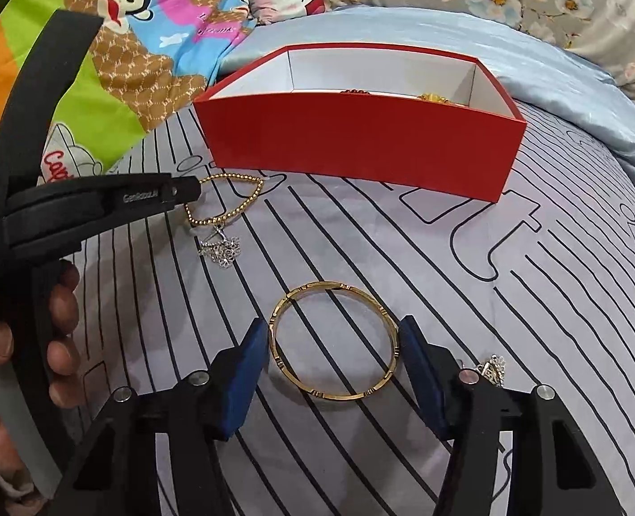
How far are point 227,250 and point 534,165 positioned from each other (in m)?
0.26

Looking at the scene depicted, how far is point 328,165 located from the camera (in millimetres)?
185

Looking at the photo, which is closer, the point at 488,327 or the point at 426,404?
the point at 426,404

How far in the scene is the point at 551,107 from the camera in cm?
24.1

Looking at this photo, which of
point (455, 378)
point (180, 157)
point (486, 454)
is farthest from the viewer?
point (180, 157)

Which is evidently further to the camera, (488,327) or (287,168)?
(287,168)

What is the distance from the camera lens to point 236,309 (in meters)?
0.14

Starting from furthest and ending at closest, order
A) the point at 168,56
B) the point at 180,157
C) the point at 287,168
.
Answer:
the point at 168,56
the point at 180,157
the point at 287,168

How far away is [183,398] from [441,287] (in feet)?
0.41

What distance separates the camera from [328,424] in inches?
4.08

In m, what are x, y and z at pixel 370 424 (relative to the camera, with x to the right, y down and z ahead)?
(0.022, 0.071, 0.101)

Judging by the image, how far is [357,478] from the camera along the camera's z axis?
0.09m

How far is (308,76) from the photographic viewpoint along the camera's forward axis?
0.29 metres

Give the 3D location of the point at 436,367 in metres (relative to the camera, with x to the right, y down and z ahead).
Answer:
(0.038, 0.036, 0.078)

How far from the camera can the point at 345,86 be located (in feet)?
0.95

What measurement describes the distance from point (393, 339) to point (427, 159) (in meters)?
0.11

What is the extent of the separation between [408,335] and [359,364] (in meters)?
0.03

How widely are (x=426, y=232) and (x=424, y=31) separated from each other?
595 millimetres

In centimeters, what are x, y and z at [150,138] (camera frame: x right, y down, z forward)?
(-21.9, -15.2, 28.8)

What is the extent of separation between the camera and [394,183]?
181 millimetres

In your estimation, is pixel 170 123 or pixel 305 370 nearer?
pixel 305 370

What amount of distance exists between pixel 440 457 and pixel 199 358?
0.12 metres

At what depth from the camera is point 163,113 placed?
38.5 centimetres
